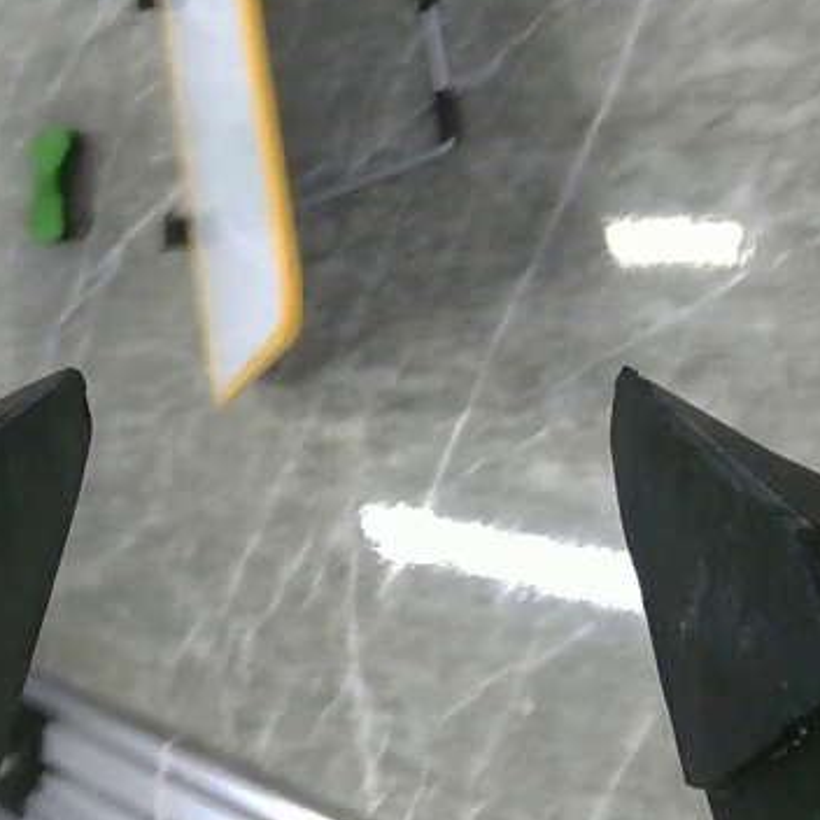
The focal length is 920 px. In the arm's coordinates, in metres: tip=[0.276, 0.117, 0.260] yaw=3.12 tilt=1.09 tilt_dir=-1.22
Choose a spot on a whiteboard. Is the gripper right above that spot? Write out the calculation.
Whiteboard: at (269, 292)
Going straight down, the gripper lands at: (744, 383)
Offset right in the image ~ -0.113 m
Offset up in the image ~ 0.031 m
Image right, in the arm's axes = (cos(yaw), sin(yaw)) = (cos(3.12), sin(3.12)) = (-1.000, 0.022)
Image up, in the arm's axes = (-sin(yaw), cos(yaw)) = (-0.022, -1.000)
Move = offset right * image right + offset up * image up = -0.113 * (-1.000, 0.022) + 0.031 * (-0.022, -1.000) = (0.112, -0.033) m
New position = tip + move = (0.276, 0.117) + (0.112, -0.033) = (0.388, 0.084) m
Distance to move = sqrt(0.112**2 + (-0.033)**2) = 0.117 m
Lined up (within 0.02 m)? 0.117 >= 0.02, so no
